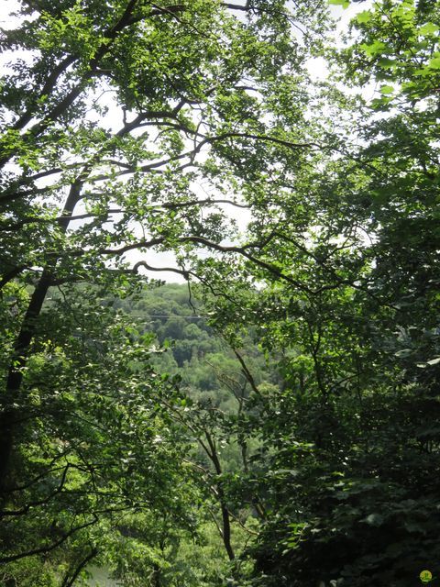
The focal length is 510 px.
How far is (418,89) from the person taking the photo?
12.9ft

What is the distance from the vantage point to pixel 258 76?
10.4 m

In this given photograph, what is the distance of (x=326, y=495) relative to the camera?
380 centimetres

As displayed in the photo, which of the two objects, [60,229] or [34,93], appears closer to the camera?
[60,229]

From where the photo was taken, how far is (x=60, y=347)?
8.54 m

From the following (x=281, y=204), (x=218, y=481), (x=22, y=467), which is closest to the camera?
(x=218, y=481)

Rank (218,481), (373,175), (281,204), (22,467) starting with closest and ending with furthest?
(218,481) < (373,175) < (281,204) < (22,467)

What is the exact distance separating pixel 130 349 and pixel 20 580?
9311mm

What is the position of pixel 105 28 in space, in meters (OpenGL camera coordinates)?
(-2.11, 4.90, -9.43)

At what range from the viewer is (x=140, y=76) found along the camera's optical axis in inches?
382

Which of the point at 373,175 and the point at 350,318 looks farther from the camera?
the point at 373,175

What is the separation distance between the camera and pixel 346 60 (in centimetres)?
1043

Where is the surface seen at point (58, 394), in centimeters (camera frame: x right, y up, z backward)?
(-202, -127, -637)

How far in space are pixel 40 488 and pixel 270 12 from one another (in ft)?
33.3

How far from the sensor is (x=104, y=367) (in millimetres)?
6410

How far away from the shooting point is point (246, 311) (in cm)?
886

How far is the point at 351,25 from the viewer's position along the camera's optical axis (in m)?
11.0

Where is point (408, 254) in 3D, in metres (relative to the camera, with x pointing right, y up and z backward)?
(1.83, 0.38, -4.95)

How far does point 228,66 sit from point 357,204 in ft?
16.2

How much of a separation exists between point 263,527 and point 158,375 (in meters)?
2.39

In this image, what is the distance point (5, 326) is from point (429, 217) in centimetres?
666

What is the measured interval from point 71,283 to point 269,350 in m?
3.73

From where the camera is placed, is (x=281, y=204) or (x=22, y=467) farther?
(x=22, y=467)
